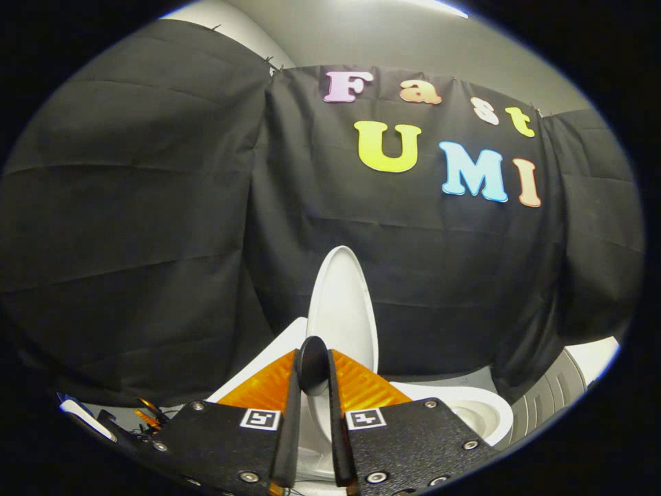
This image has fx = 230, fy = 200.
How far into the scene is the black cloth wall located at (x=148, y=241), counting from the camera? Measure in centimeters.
Approximately 61.9 centimeters.
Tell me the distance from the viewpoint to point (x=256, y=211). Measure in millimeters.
Approximately 1016 millimeters.
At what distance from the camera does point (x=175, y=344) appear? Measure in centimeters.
Approximately 71.9 centimeters.
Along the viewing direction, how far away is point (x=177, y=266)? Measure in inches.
Approximately 29.0 inches.
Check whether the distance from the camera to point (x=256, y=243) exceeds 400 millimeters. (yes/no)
Yes.
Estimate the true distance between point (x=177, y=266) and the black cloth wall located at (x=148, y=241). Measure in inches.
Approximately 6.8 inches.
